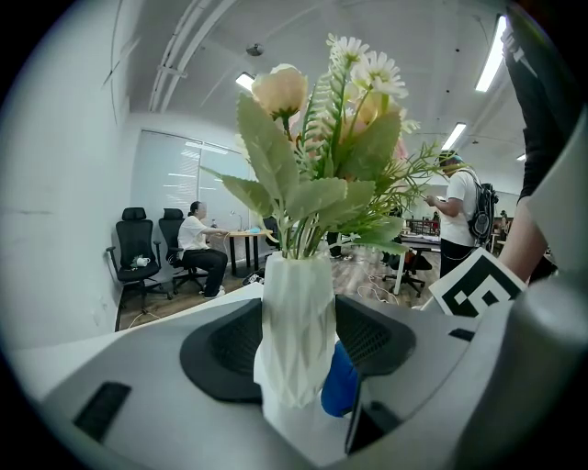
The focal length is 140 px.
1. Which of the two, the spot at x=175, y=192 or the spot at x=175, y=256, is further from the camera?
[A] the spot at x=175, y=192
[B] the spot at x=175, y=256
A
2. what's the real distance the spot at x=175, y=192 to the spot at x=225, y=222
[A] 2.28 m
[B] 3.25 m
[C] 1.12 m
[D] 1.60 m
C
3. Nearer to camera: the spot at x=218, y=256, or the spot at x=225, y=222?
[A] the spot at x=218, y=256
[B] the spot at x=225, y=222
A
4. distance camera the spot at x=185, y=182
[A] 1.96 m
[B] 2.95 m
A
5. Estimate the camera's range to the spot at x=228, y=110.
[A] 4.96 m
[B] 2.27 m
B
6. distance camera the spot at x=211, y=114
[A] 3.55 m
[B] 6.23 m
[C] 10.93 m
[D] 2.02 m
D
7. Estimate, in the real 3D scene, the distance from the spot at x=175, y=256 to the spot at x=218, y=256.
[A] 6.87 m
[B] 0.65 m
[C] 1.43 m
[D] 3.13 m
B
